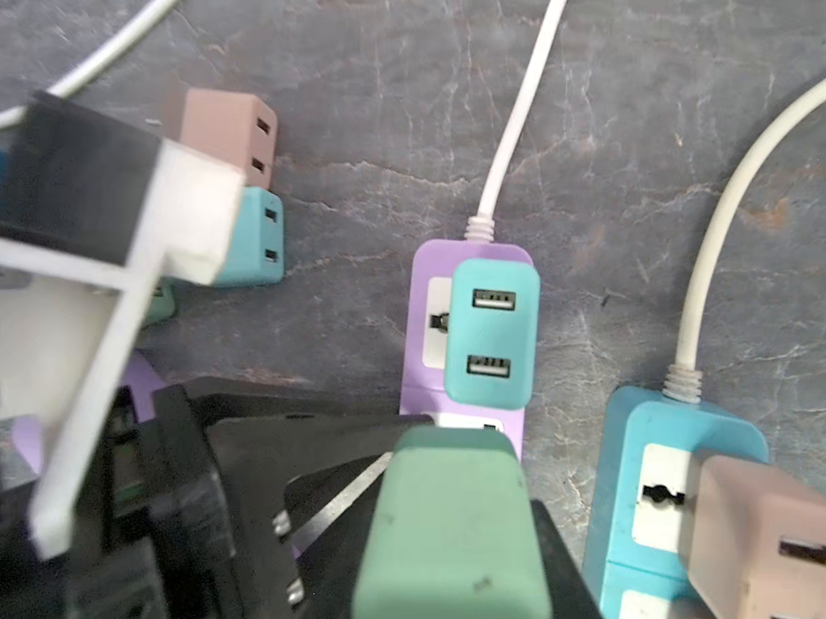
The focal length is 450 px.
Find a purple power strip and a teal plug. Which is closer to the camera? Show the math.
Purple power strip: pixel (425, 399), depth: about 17.6 cm
Teal plug: pixel (491, 339), depth: about 12.9 cm
Depths: 12.9 < 17.6
Answer: teal plug
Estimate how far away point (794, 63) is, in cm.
19.5
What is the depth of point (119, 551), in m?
0.09
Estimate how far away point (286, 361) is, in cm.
21.7
